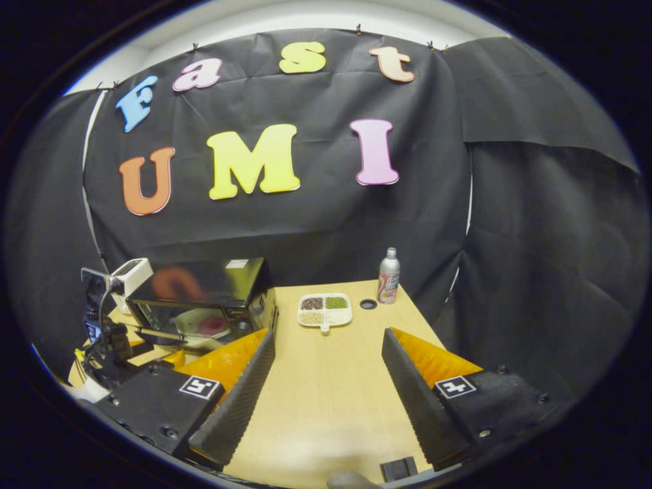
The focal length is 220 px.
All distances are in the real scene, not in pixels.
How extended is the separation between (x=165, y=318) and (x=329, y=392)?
48.0 cm

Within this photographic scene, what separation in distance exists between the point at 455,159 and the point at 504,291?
0.63 m

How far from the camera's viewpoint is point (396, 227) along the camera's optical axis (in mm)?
793

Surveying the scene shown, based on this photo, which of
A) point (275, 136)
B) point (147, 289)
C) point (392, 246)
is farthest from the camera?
point (392, 246)

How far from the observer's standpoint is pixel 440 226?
81.0 cm

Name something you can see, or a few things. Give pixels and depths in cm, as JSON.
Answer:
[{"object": "wooden table", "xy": [324, 407], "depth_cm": 30.3}, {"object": "small dark cap", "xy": [368, 303], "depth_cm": 64.8}, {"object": "oven", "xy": [209, 288], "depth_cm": 41.7}]

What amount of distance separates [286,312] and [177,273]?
35.5cm

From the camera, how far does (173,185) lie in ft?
2.03

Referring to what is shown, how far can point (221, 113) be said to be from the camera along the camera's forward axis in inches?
23.26

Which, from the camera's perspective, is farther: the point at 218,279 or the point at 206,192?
the point at 206,192

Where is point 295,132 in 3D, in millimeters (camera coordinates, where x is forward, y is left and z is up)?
(662, 108, 445)

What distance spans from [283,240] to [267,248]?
0.07 m

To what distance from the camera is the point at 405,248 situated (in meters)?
0.83

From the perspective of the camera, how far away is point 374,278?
2.806 feet

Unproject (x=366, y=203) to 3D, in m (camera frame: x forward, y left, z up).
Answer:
(0.755, -0.144, 0.167)

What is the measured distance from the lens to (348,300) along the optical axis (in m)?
0.66

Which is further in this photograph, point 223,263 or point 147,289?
point 223,263

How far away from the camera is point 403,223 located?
79.1cm
